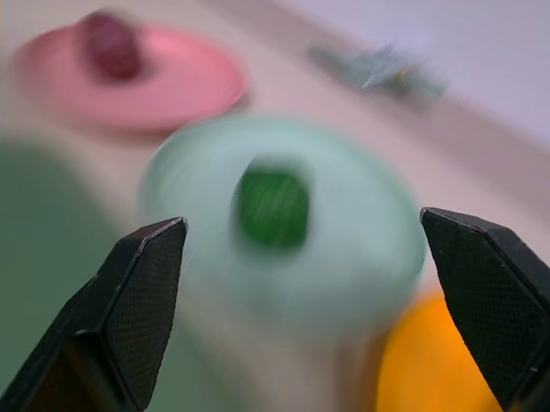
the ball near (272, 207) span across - 4.6 cm
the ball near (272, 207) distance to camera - 20.6 cm
